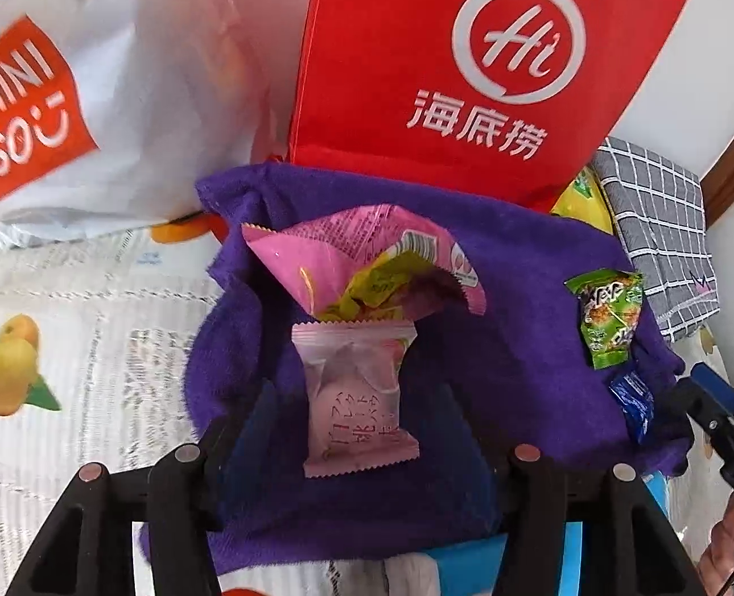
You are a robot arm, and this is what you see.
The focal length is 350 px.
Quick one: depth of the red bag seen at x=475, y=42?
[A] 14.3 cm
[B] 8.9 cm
[A] 14.3 cm
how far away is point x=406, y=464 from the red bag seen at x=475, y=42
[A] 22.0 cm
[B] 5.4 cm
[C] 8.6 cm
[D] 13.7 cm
[A] 22.0 cm
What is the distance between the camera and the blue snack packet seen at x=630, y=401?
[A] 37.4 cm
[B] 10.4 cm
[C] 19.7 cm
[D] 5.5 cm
[C] 19.7 cm
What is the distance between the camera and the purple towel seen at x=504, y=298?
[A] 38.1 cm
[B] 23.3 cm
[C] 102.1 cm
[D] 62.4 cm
[B] 23.3 cm
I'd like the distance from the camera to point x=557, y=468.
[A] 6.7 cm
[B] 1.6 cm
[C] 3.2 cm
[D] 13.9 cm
[A] 6.7 cm
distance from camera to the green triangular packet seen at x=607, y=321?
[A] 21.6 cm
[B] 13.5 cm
[A] 21.6 cm
